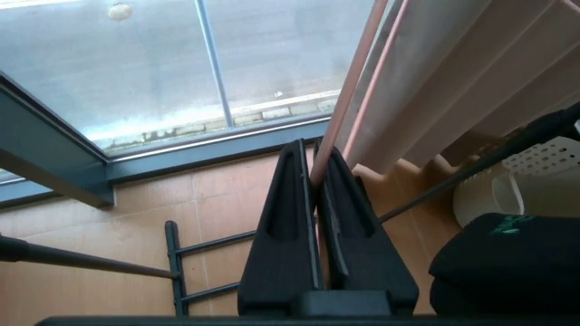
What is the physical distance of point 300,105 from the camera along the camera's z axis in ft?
4.133

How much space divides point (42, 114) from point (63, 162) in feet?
0.500

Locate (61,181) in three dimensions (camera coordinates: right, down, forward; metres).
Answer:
(-0.697, 0.057, 0.912)

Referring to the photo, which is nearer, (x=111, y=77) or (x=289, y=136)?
(x=111, y=77)

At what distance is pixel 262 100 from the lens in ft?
3.830

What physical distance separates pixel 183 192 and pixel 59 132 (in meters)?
0.454

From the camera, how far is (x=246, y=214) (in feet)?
3.827

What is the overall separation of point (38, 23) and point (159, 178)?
66.4 centimetres

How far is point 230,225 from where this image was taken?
1.144m

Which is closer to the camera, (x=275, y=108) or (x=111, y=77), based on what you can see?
(x=111, y=77)

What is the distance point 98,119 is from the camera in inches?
40.45

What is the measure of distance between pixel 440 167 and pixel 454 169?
57mm

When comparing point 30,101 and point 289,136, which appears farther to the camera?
point 289,136

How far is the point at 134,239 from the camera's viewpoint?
3.613 ft

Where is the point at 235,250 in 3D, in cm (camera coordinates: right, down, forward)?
(-19.2, 32.6, 110.9)

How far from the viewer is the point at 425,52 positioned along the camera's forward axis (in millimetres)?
553

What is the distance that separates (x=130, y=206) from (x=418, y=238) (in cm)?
114.0

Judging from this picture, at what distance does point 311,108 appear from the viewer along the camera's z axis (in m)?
1.290

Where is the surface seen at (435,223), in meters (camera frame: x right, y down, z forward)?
(0.608, 0.245, 1.202)

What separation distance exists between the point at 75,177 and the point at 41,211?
0.328m

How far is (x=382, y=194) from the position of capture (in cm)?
124.1
